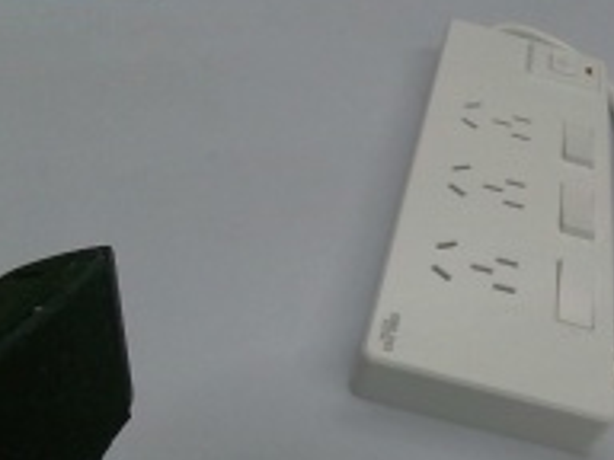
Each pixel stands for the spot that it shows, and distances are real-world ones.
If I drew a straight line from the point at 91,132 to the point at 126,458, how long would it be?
~149 mm
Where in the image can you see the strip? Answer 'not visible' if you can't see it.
497,222
